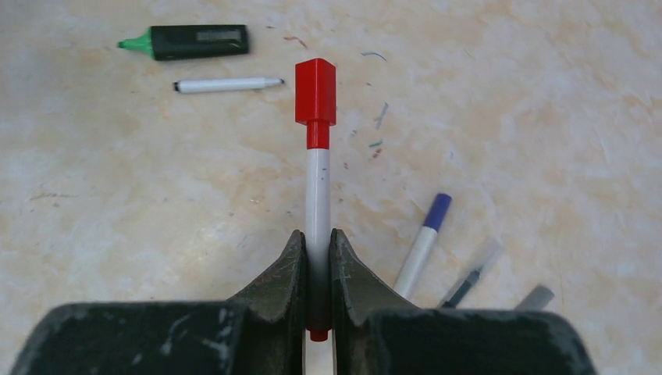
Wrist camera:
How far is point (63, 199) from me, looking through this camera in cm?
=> 24.7
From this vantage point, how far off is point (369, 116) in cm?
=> 27.9
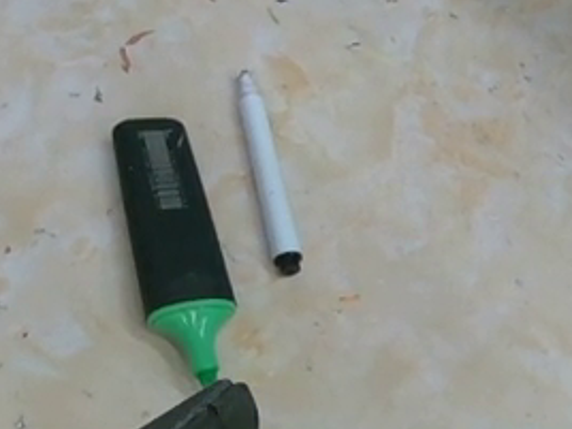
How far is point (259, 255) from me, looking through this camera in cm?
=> 32.7
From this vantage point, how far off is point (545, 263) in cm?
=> 34.9
